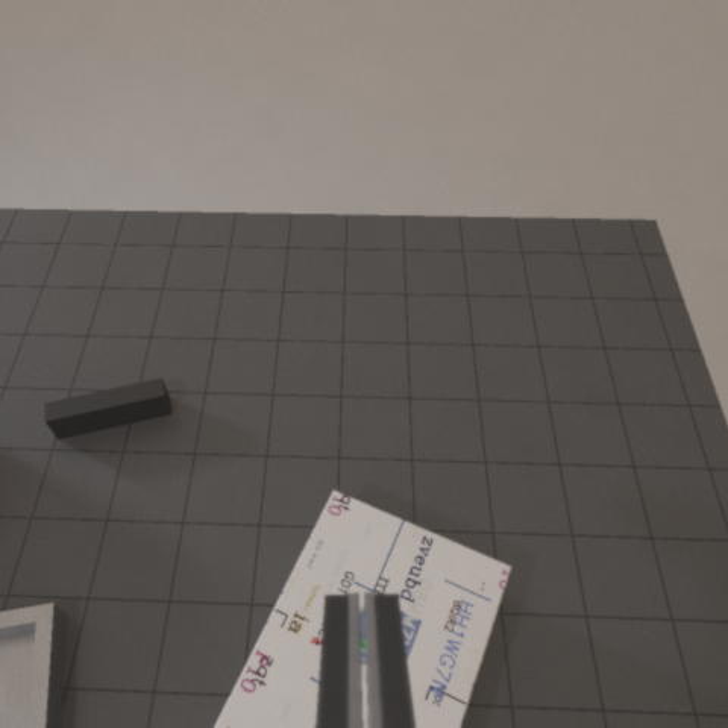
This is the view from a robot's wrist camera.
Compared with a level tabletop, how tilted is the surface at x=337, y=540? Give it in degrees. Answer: 0
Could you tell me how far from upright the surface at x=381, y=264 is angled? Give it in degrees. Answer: 90
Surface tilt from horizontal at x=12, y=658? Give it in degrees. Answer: 0
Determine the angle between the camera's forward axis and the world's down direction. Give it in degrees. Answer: 35
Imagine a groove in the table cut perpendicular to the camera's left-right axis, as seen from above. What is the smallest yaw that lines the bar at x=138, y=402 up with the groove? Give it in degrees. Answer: 71
